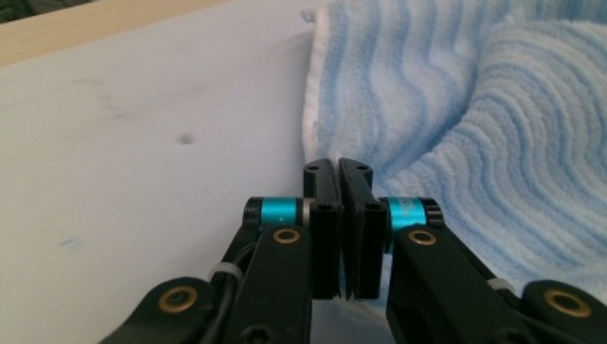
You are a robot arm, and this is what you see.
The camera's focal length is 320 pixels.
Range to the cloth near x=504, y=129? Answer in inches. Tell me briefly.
Its depth is about 5.6 inches.
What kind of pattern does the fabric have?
It has wavy stripes in light blue and white.
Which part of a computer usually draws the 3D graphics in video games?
The graphics card (GPU).
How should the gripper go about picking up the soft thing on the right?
Pinch a raised fold or an edge gently between the jaws and lift slowly so it doesn't slip.
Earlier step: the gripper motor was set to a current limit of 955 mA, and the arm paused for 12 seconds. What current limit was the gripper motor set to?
955 mA
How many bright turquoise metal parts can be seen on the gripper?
Two.
